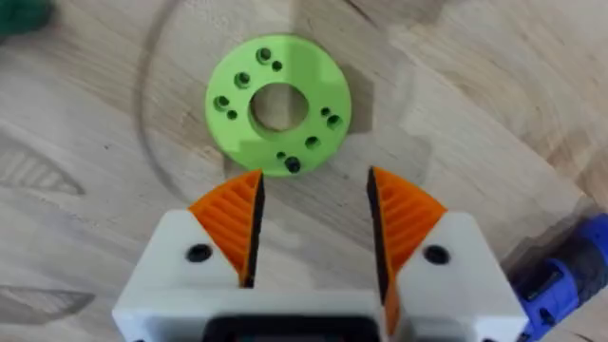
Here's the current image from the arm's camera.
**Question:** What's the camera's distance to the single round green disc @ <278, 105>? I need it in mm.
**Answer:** 227 mm

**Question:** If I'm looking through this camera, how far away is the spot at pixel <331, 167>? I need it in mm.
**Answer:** 251 mm

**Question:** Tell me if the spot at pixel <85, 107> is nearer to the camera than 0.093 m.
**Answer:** no

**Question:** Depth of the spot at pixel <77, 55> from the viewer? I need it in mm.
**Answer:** 209 mm

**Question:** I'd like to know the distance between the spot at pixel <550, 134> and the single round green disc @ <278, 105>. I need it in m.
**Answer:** 0.197 m

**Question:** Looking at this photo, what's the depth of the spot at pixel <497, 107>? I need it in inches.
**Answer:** 9.4 in

